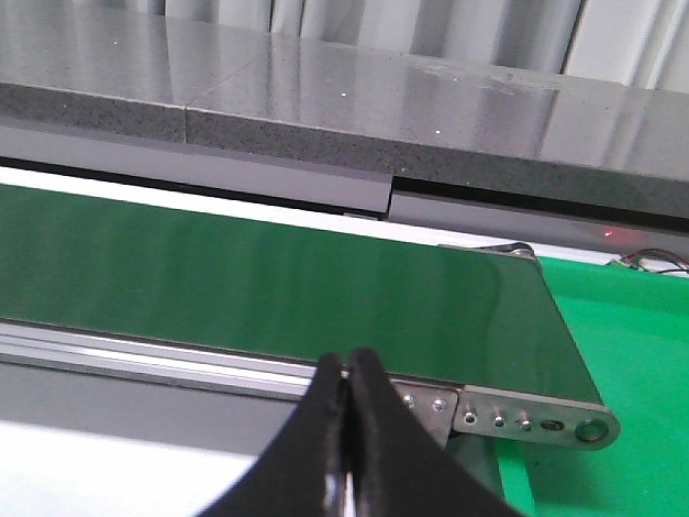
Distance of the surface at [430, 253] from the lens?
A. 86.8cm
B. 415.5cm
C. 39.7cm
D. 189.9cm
C
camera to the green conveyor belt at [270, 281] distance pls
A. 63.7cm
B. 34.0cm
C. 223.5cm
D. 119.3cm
B
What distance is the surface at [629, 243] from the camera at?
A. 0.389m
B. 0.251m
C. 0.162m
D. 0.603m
D
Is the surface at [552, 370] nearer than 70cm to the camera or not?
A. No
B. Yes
B
